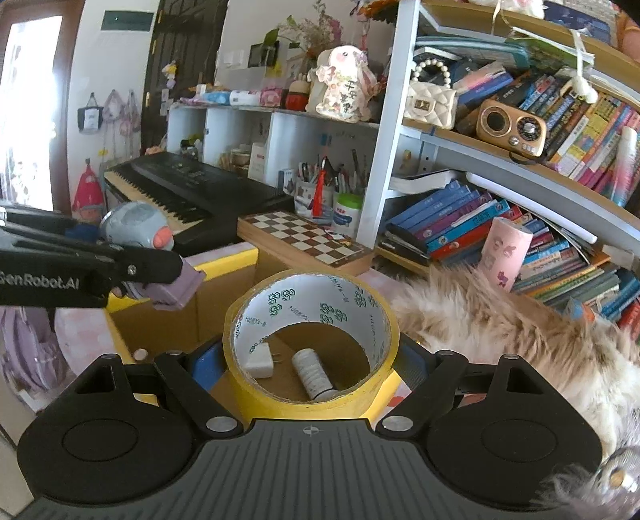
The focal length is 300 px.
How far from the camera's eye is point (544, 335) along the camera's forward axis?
328 millimetres

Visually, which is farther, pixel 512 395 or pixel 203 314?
pixel 203 314

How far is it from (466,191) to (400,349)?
56.7 centimetres

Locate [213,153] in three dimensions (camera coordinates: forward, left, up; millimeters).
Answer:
(1126, 397, 466)

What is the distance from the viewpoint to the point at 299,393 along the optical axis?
325 millimetres

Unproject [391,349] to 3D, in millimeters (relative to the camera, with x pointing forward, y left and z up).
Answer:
(114, -33, -33)

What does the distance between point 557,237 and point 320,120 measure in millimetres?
816

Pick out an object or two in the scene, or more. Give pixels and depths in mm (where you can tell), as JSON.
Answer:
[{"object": "white charger", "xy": [260, 360], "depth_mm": 333}, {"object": "toy car", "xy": [136, 224]}, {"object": "fluffy cat", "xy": [500, 332], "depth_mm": 349}, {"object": "white cylinder", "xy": [312, 374], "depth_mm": 322}]

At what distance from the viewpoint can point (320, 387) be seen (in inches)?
12.08

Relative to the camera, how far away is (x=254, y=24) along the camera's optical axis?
102.0 cm

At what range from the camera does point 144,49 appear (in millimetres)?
1679

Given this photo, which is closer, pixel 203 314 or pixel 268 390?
pixel 268 390

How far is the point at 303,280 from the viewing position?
6.07 inches

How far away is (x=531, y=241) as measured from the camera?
0.437 meters

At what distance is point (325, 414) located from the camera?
0.094 metres

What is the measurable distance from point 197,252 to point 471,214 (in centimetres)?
59.6

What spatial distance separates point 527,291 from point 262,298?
1.980 ft

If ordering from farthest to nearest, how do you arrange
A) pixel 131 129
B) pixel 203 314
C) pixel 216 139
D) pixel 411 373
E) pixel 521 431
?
pixel 131 129 → pixel 216 139 → pixel 203 314 → pixel 411 373 → pixel 521 431
